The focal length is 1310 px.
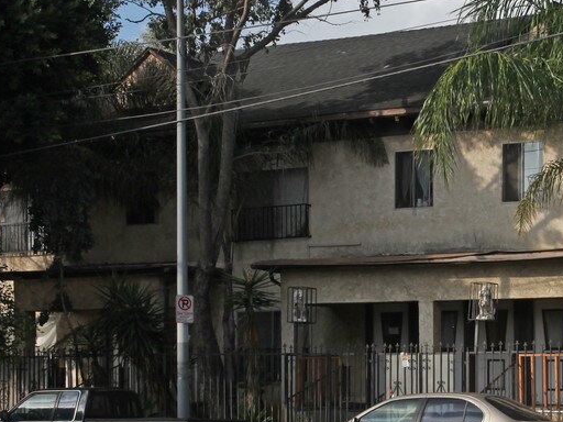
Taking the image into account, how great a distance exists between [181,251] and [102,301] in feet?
26.1

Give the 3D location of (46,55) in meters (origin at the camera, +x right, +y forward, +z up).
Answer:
(-4.03, 23.12, 2.68)

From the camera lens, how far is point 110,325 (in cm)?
2553

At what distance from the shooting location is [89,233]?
2750 cm

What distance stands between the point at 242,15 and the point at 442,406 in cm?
1067

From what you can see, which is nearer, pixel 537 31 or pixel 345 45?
pixel 537 31

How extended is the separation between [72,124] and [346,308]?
22.4ft

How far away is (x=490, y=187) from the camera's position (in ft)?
83.0

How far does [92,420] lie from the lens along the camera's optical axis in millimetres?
19625

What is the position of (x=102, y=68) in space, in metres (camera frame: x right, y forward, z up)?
(-3.37, 25.29, 2.69)

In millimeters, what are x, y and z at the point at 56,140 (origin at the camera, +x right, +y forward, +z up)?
(-3928, 23452, 1240)

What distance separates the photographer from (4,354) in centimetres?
2470

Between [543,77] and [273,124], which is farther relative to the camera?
[273,124]

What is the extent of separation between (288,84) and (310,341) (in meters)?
6.27

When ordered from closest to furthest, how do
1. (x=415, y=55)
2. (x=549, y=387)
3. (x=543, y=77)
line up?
(x=543, y=77), (x=549, y=387), (x=415, y=55)

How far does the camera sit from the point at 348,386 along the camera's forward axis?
25.0m

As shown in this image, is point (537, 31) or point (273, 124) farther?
point (273, 124)

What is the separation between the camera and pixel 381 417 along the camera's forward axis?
17.1m

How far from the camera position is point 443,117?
19862 mm

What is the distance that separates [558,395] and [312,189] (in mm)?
8394

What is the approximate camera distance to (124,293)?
25651mm

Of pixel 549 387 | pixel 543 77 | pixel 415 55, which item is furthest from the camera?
pixel 415 55

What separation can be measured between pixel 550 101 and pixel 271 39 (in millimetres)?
7344
